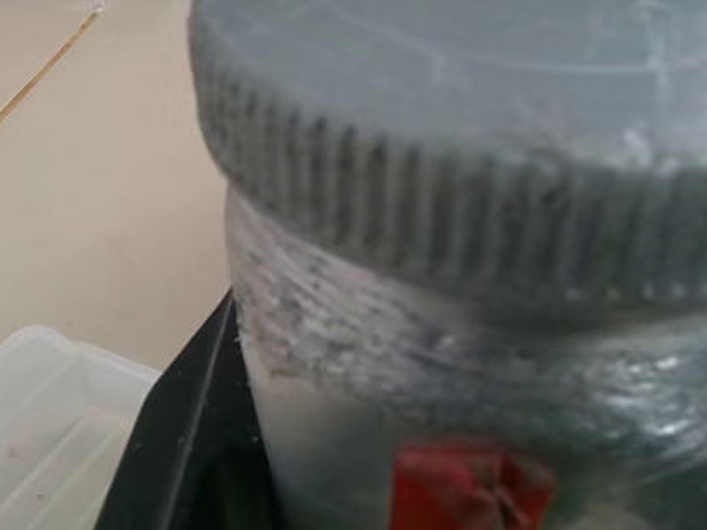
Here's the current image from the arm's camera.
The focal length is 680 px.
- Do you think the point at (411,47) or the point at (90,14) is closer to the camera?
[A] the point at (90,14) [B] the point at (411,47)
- B
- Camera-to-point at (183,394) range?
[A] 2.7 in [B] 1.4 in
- A
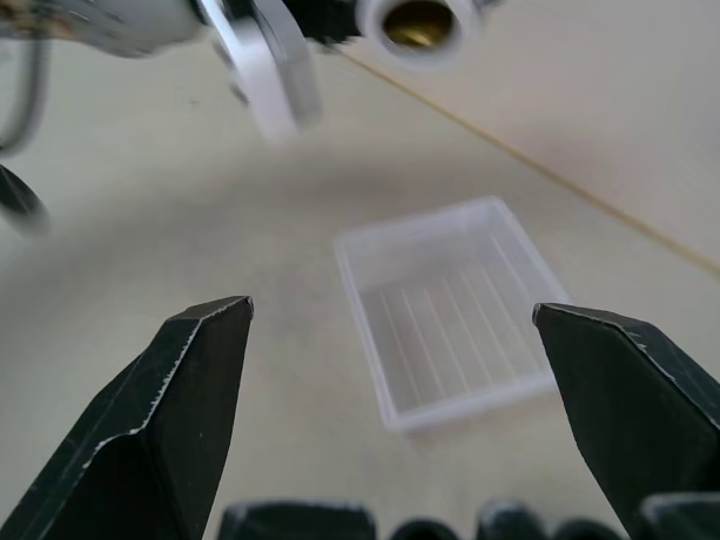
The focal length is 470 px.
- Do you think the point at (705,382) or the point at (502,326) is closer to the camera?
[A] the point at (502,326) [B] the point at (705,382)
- B
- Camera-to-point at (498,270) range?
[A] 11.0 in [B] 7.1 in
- A
